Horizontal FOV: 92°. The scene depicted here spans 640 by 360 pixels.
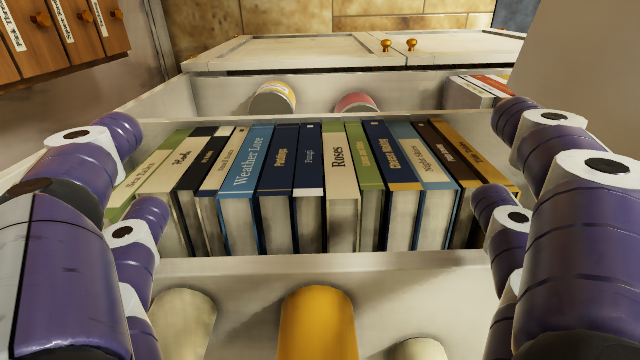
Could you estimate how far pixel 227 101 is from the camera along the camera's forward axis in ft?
2.602

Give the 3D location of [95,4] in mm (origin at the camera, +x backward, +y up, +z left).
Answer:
(-635, 357, 457)

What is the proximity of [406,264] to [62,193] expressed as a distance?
0.188 meters

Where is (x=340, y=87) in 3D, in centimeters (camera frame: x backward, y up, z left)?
(-78.0, 23.1, -5.1)

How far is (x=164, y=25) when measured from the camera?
1.398 m

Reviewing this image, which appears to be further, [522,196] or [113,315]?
[522,196]

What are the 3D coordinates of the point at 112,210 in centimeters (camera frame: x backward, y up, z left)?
(-30.1, -2.9, 20.0)

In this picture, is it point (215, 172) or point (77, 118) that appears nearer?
point (215, 172)

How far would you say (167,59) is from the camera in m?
1.416

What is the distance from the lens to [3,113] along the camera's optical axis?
68.5 centimetres

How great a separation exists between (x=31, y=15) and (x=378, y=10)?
1.263m

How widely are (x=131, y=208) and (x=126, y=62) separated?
46.84 inches

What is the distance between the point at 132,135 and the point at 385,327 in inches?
8.59

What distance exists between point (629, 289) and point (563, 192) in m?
0.043

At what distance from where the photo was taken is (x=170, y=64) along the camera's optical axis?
4.738ft

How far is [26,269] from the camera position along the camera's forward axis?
0.223 ft

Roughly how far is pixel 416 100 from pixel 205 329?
0.742 m

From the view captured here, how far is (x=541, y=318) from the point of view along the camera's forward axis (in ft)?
0.202

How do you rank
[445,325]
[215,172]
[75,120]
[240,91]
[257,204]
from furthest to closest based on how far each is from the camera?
[75,120] > [240,91] > [215,172] > [257,204] > [445,325]

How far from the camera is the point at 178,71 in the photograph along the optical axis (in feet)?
4.978

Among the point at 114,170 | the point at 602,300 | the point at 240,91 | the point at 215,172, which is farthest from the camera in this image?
the point at 240,91

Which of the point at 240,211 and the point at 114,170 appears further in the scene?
the point at 240,211

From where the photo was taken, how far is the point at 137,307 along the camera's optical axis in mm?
137
